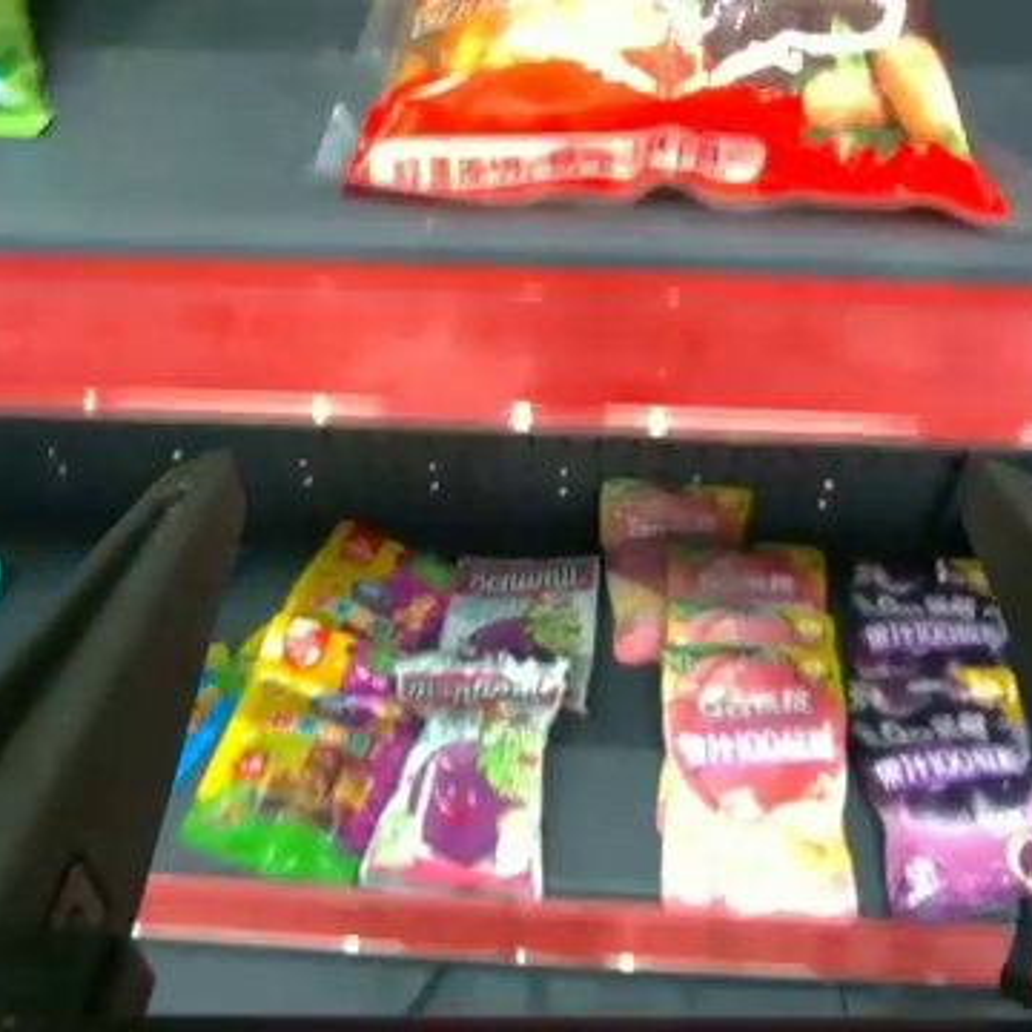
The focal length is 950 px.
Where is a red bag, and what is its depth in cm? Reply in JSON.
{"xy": [749, 101], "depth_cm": 24.4}
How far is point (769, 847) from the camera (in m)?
0.550
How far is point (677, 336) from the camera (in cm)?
23.8
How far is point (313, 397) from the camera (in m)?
0.249
